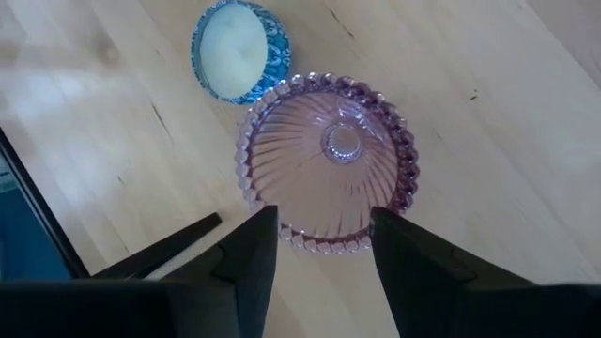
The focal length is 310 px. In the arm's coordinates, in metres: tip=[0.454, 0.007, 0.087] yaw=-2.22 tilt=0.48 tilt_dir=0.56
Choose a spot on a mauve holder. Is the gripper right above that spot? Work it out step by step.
Mauve holder: pixel (329, 160)
Going straight down, the gripper lands at: (346, 203)
Gap right in the image ~ -0.010 m
Gap up in the image ~ 0.016 m
Image right, in the arm's axes = (cos(yaw), sin(yaw)) = (cos(-2.22), sin(-2.22)) = (-0.605, -0.797)
Image up, in the arm's axes = (-sin(yaw), cos(yaw)) = (0.797, -0.605)
Move = gap right * image right + gap up * image up = -0.010 * (-0.605, -0.797) + 0.016 * (0.797, -0.605) = (0.019, -0.002) m
Goal = tip + move = (0.454, 0.007) + (0.019, -0.002) = (0.473, 0.005) m
Length of the move = sqrt(0.019**2 + (-0.002)**2) = 0.019 m
Lined up (within 0.02 m)? 0.019 < 0.02, so yes
